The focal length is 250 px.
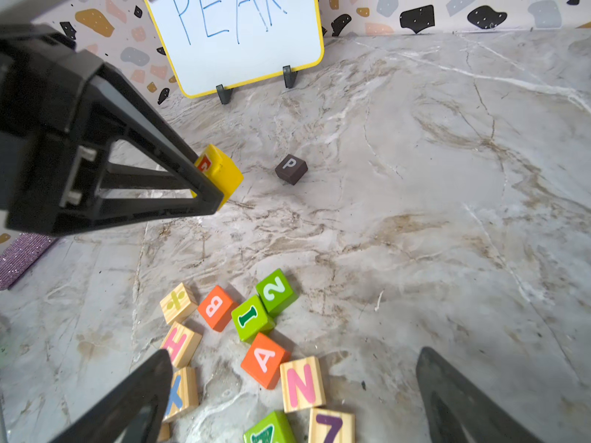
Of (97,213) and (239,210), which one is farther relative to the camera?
(239,210)

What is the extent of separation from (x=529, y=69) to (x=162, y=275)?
0.50 m

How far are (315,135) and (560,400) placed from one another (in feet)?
1.06

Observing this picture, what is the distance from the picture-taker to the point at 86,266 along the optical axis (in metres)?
0.36

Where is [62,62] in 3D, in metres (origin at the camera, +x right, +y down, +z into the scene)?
(-0.080, -0.051, 0.085)

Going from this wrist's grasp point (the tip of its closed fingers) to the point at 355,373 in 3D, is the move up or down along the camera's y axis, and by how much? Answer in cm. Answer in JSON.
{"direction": "down", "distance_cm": 5.9}

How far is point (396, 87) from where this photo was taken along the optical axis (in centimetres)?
35.0

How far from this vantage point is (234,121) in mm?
438

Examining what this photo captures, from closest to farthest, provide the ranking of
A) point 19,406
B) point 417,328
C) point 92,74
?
1. point 92,74
2. point 417,328
3. point 19,406

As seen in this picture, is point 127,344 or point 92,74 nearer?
point 92,74

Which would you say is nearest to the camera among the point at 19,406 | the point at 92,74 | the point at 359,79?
the point at 92,74

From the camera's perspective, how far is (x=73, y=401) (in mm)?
255

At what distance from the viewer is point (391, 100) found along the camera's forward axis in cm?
34.0

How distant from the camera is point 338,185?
29.2 cm

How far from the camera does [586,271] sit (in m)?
0.18

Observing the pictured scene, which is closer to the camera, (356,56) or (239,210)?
(239,210)

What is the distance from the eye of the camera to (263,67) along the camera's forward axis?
17.27 inches

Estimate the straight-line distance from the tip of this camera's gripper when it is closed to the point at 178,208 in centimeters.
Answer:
9.8

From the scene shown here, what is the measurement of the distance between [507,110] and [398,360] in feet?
0.91

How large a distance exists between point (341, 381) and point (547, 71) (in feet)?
1.26

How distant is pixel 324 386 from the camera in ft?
0.64

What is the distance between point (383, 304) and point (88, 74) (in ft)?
0.74

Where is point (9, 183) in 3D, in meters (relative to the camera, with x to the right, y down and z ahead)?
(-0.093, -0.012, 0.080)

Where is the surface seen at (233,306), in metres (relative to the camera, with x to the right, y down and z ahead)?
(-0.061, 0.077, 0.242)

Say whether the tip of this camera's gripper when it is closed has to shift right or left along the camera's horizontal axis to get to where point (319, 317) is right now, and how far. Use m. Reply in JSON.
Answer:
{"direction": "right", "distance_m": 0.021}

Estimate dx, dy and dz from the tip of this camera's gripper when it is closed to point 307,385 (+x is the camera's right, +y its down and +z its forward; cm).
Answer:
(0.9, 6.3, 8.9)

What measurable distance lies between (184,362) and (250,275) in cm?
9.4
